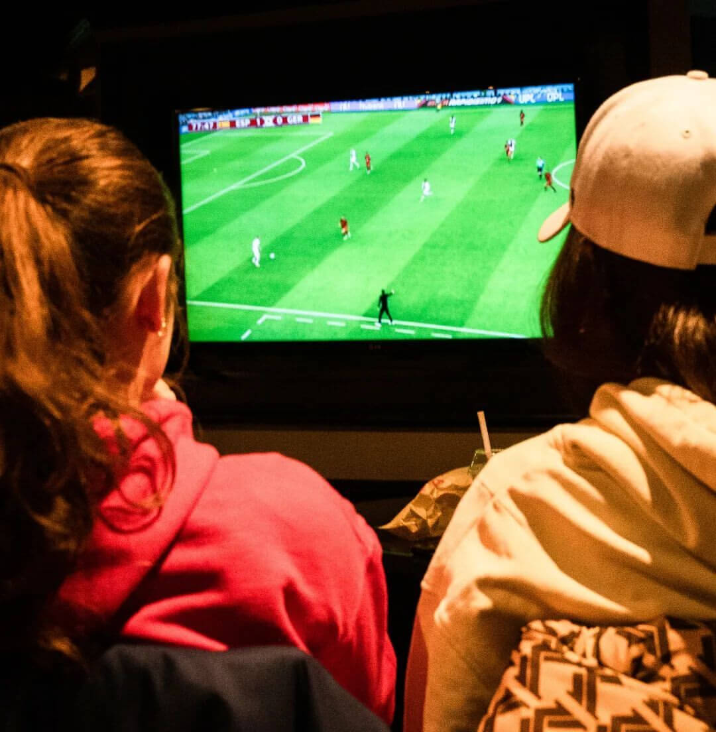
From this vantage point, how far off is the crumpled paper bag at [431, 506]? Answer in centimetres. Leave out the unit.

225.1

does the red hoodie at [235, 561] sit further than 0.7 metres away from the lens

yep

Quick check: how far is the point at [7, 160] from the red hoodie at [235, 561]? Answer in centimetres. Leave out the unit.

47.0

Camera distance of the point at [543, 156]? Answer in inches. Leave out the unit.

99.2

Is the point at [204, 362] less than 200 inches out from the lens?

yep

